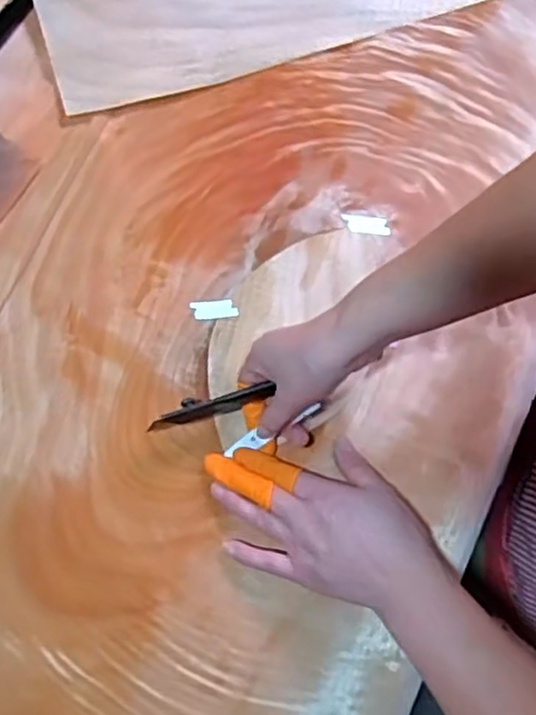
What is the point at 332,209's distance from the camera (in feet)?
1.778

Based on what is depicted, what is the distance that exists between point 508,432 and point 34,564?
0.365m

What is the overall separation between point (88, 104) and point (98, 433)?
26.7 cm

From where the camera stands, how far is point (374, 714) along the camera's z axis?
19.46 inches

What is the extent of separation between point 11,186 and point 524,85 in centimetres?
43.5

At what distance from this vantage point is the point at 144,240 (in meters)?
0.533

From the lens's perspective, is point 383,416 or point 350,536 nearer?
point 350,536

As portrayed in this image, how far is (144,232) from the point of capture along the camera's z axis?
0.535 m

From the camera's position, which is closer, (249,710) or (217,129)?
(249,710)

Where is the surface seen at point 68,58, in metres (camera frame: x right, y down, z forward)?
(-0.166, -0.249, 0.542)

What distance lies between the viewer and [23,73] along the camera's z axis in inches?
21.54

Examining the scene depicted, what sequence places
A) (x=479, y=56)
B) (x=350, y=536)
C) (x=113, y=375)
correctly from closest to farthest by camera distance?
(x=350, y=536) < (x=113, y=375) < (x=479, y=56)

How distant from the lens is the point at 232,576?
0.492m

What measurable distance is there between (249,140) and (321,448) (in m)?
0.254

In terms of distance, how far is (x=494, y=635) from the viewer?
1.286ft

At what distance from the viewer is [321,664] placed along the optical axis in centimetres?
49.4

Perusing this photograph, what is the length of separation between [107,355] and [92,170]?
15.4 centimetres

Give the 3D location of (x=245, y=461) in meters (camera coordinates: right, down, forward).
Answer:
(-0.017, 0.075, 0.497)

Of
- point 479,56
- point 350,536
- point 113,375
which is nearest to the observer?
point 350,536

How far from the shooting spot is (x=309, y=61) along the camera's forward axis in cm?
56.8

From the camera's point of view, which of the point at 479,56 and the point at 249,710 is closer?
the point at 249,710

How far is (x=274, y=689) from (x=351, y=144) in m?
0.417

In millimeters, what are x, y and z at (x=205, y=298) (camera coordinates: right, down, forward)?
(-50, -47, 528)
